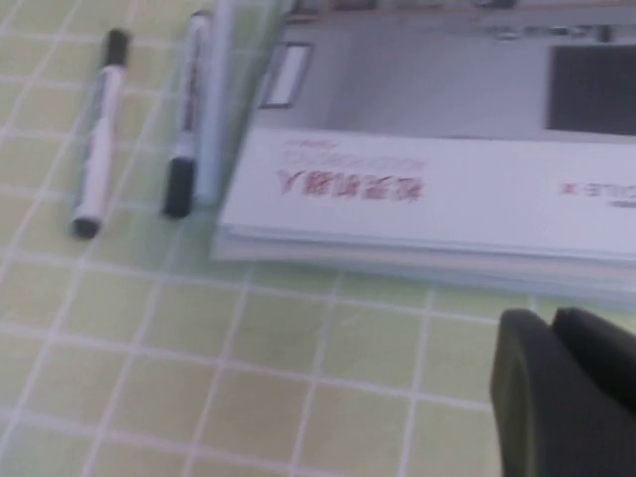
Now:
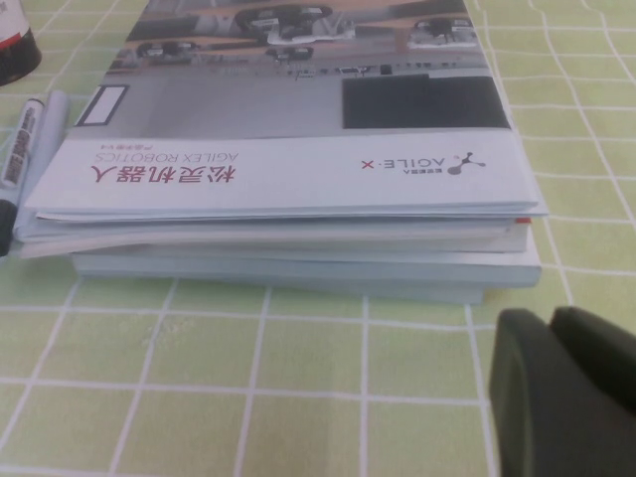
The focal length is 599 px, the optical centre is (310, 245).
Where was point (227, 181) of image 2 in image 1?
[414, 199]
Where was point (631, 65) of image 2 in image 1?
out of view
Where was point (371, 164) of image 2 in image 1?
[573, 188]
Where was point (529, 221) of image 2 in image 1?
out of view
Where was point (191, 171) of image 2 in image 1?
[377, 182]
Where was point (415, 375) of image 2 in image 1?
hidden
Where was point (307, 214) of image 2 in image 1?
[497, 250]
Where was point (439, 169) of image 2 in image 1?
out of view
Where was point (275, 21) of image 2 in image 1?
out of view
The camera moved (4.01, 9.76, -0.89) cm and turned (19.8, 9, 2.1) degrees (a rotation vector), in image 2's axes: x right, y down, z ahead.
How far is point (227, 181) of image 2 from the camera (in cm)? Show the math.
Same point in image 1: (414, 199)
Lens distortion: small
With the camera's turn undone = (414, 199) rotated by (-19.8, -9, -2.1) degrees = (322, 407)
Disparity in y = 407 - 181 = 226 px
Pixels from centre = 407 - 245 = 162 px
Depth = (focal length × move down - pixels from centre × move ahead) / disparity = (599 × 9.76 - 162 × (-0.89)) / 226 = (5846.24 - (-144.18)) / 226 = 5990.42 / 226 = 26.5 cm
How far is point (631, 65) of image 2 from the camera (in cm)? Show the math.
Same point in image 1: out of view, so can't triangulate
Depth by eye ≈ 45.1 cm
